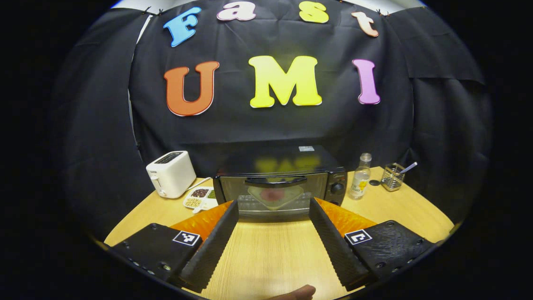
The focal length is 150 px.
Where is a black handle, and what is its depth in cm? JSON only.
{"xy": [256, 182], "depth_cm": 30.6}
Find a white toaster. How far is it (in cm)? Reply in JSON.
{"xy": [170, 170], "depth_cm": 43.0}
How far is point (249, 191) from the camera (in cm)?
34.0
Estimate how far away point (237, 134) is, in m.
0.66
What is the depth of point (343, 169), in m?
0.32
